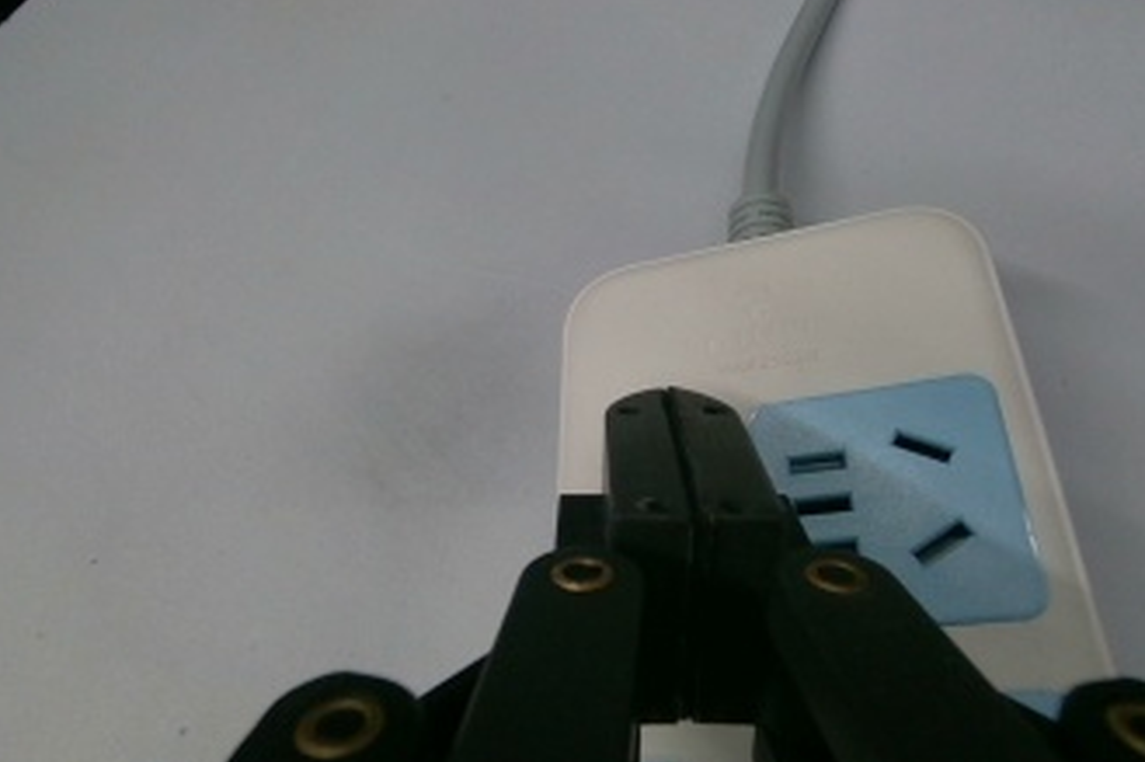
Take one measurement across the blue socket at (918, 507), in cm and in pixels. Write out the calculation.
Physical size ≈ 2.7 cm
Endpoints: (813, 536), (1017, 480)
Size in the image = sqrt((1017 - 813)^2 + (536 - 480)^2) = 212 px
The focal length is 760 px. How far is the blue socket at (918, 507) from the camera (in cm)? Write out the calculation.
Distance = focal length * physical size / size in the image = 760 * 2.7 / 212 = 9.7 cm
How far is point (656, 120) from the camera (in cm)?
18.9
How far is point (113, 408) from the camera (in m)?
0.22
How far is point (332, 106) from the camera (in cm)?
24.5
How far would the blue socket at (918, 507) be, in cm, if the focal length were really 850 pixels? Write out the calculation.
Distance = focal length * physical size / size in the image = 850 * 2.7 / 212 = 10.8 cm
